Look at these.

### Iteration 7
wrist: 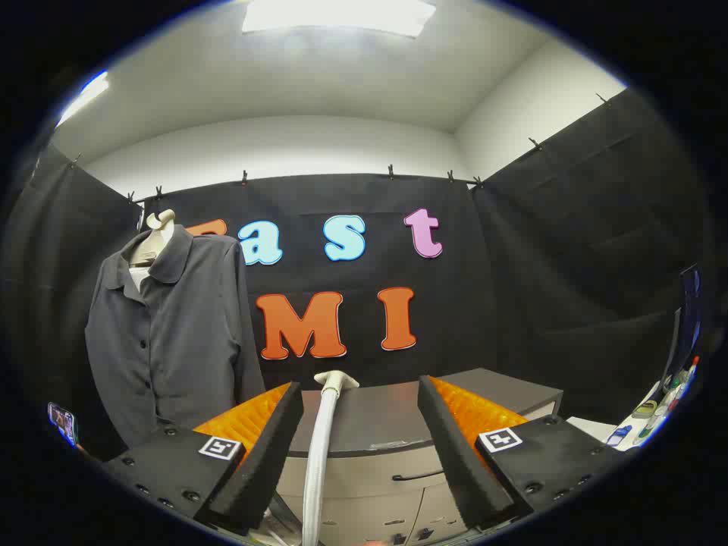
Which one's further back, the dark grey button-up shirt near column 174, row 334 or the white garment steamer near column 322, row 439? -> dark grey button-up shirt
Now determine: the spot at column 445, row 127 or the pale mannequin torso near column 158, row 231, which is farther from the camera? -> spot at column 445, row 127
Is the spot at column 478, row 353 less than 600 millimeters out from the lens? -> no
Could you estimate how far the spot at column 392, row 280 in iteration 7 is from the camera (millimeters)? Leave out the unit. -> 1149
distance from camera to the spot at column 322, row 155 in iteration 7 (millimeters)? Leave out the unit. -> 1696

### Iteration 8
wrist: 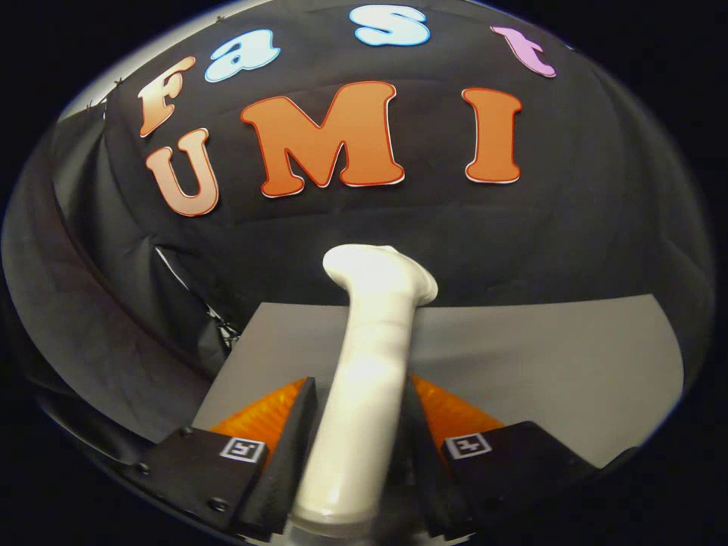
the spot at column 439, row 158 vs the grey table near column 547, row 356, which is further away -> spot at column 439, row 158
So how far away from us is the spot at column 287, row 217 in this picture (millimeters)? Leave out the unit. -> 660
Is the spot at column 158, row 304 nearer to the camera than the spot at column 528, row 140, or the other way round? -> spot at column 528, row 140
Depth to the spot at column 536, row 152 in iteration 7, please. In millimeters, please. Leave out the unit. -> 896

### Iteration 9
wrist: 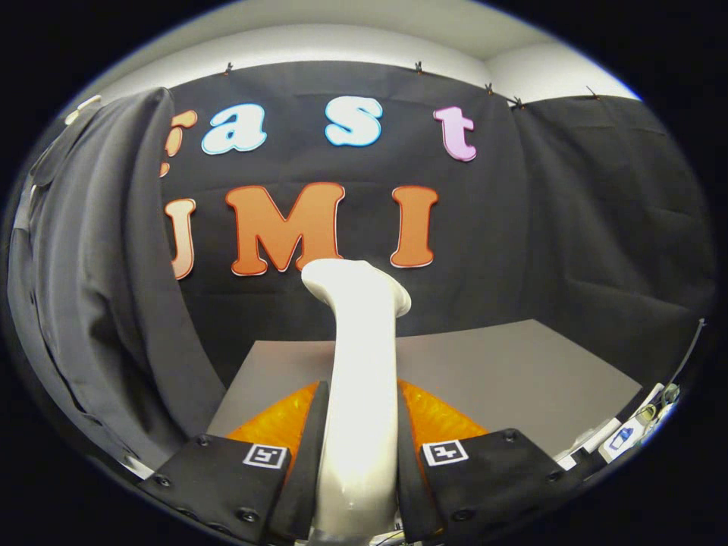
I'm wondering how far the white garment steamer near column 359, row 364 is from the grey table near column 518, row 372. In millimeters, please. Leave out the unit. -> 284
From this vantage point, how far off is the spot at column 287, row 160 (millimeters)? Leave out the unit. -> 707
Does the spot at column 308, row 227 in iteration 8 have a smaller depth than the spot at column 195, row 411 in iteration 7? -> no

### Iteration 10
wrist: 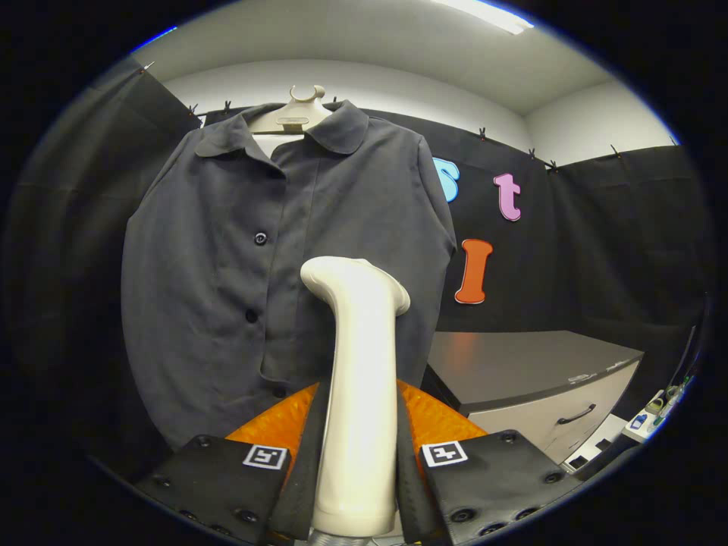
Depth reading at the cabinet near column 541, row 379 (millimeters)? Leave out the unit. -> 253
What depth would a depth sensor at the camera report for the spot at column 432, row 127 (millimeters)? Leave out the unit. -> 1051
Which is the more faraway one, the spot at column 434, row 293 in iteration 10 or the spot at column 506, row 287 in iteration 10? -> spot at column 506, row 287 in iteration 10

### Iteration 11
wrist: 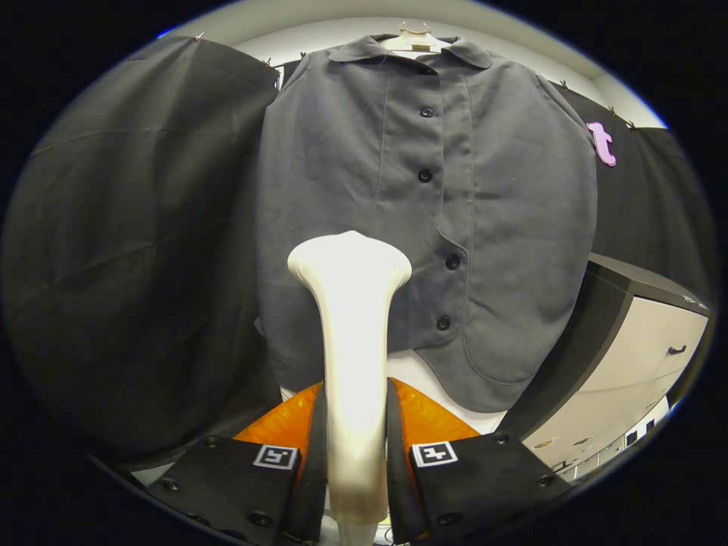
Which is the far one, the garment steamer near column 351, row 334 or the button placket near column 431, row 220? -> button placket

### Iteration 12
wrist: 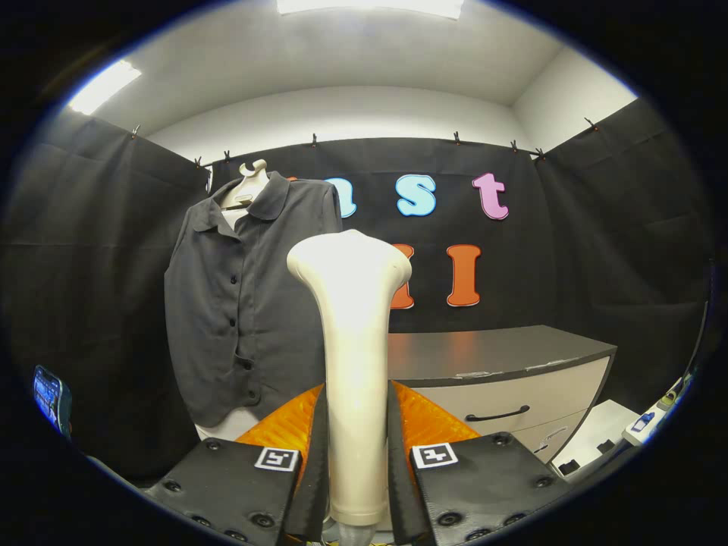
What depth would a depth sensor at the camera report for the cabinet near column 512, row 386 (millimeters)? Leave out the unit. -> 332
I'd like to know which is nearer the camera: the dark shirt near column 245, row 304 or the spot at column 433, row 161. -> dark shirt near column 245, row 304
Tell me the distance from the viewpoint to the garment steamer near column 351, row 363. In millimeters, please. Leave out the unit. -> 121
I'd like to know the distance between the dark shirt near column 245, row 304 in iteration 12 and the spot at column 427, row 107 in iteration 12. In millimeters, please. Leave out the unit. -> 1876
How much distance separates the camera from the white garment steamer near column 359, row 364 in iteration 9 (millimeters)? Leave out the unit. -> 118
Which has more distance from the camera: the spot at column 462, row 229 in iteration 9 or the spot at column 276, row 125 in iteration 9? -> spot at column 462, row 229 in iteration 9
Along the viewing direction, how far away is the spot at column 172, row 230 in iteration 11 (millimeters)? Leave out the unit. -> 532
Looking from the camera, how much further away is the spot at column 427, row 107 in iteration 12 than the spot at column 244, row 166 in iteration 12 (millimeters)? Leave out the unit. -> 855
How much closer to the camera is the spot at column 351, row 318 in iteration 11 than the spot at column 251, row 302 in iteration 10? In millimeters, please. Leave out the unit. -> 123
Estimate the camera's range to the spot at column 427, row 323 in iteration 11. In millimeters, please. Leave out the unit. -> 275
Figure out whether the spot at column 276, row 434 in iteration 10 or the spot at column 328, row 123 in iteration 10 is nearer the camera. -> spot at column 276, row 434 in iteration 10
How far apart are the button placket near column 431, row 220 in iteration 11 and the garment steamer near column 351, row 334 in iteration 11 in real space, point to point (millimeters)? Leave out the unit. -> 178
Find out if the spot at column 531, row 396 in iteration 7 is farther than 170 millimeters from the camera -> yes
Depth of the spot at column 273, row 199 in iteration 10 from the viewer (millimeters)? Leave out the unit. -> 279
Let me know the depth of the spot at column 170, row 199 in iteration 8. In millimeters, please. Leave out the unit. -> 595
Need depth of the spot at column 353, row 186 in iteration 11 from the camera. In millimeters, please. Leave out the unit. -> 268
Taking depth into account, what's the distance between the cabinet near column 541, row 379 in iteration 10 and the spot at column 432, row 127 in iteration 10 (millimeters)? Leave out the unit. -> 1315
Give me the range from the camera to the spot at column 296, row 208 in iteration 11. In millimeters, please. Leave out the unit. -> 280
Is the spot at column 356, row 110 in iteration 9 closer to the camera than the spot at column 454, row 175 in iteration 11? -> no
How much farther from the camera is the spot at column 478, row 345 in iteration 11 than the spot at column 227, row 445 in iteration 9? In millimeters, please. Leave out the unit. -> 205
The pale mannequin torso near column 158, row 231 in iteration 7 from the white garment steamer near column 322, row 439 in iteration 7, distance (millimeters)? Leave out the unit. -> 591
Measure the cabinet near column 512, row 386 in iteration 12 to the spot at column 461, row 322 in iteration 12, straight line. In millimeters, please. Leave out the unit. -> 802
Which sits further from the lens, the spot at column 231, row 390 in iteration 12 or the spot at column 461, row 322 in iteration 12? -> spot at column 461, row 322 in iteration 12
